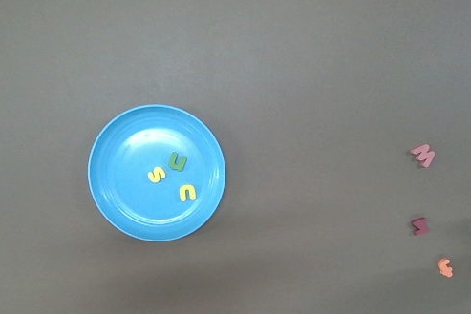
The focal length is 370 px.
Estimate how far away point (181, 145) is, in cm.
54.3
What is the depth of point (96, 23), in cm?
51.3
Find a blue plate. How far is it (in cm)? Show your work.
Position in the image: (112, 204)
Endpoints: (88, 172), (225, 172)
Size in pixels = 225 − 88 = 137 px
Physical size ≈ 19.7 cm
Distance = focal length × physical size / size in pixels = 370 × 19.7 / 137 = 53.2 cm
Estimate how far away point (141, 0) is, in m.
0.51
